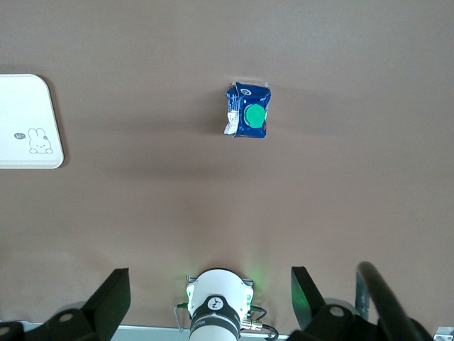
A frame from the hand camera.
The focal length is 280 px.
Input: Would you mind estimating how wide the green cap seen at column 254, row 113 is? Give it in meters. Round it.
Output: 0.03 meters
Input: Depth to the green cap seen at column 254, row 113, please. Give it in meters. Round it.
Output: 0.41 meters
